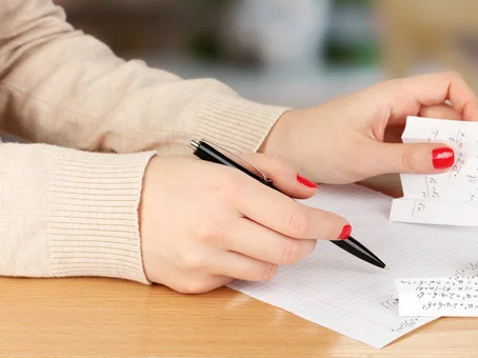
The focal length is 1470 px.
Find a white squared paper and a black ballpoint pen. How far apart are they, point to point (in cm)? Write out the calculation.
White squared paper: pixel (370, 284), depth ≈ 82.3 cm
Black ballpoint pen: pixel (226, 161), depth ≈ 84.7 cm
Gap in the image plane ≈ 10.6 cm
Depth gap = 84.7 − 82.3 = 2.4 cm
Straight-line distance = √(gap in the image plane² + depth gap²) = √(10.6² + 2.4²) = 10.9 cm
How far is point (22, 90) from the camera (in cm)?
104.5
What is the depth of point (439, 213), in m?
0.909
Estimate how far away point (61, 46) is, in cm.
105.8
